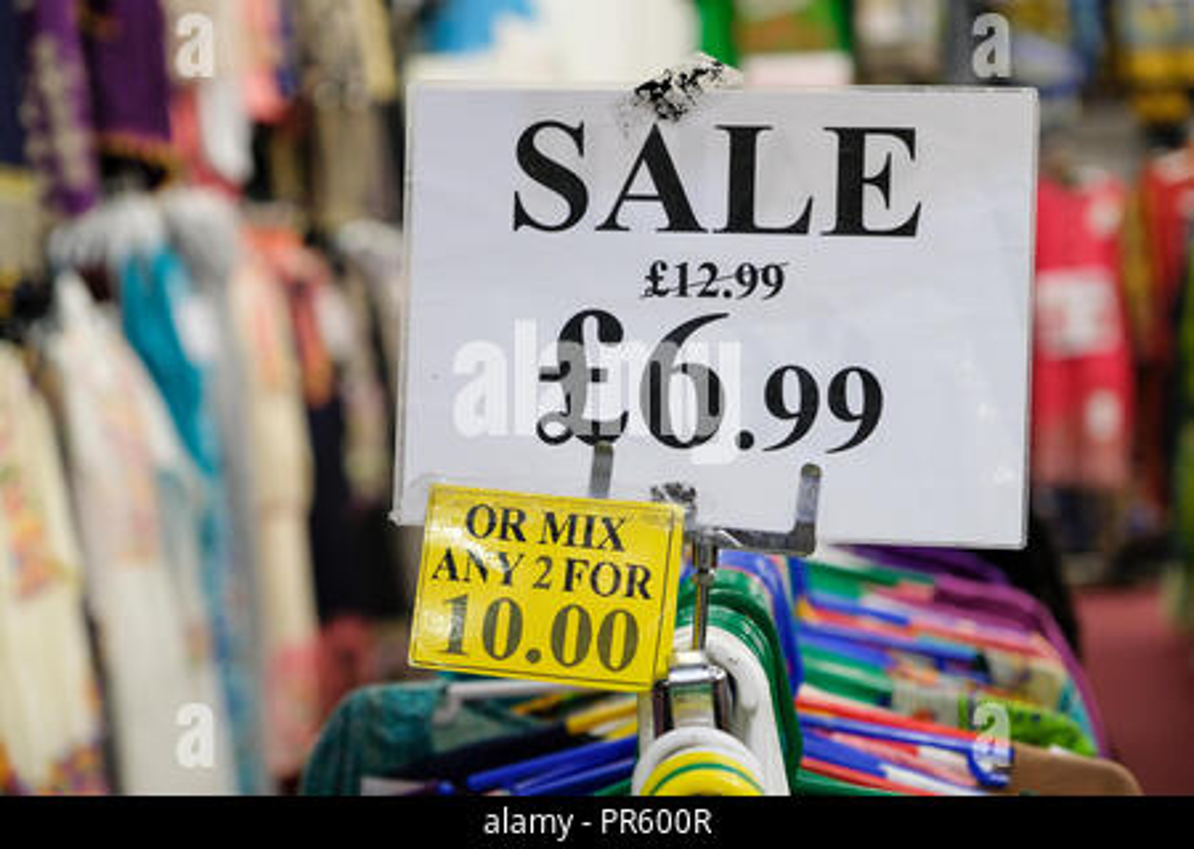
### Range to the yellow price label? Answer in a sentence.
From where the picture was taken, the yellow price label is about 111 cm away.

### need distance the white sale sign at 725,303 to the plastic coat hanger at 916,741
Answer in a sentence.
Measured in 3D, the distance from the white sale sign at 725,303 to the plastic coat hanger at 916,741 is 33 cm.

### What's the z-distance of the white sale sign from the camera? Answer in a sentence.
The camera sees the white sale sign at a depth of 115 cm.

